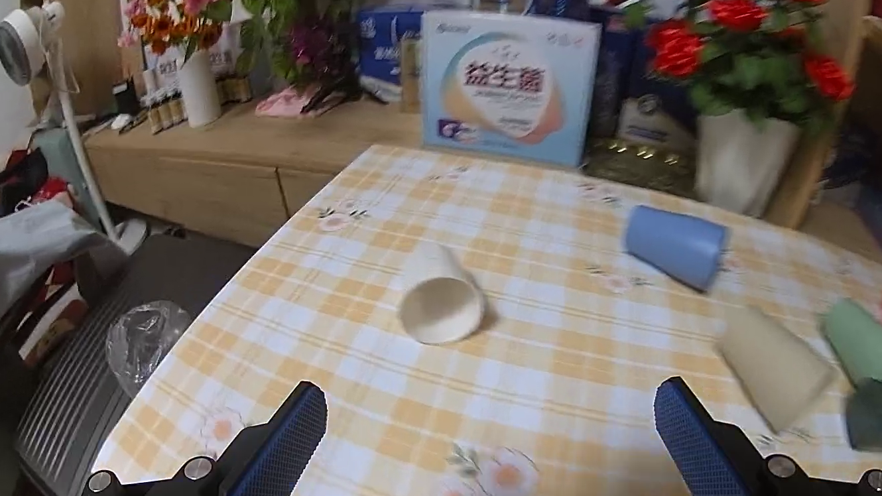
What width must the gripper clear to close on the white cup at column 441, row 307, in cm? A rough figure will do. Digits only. 6
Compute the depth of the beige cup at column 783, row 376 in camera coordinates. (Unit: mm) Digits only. 247
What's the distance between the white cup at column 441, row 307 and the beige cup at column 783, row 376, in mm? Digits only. 281
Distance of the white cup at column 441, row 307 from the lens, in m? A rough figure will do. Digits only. 0.32
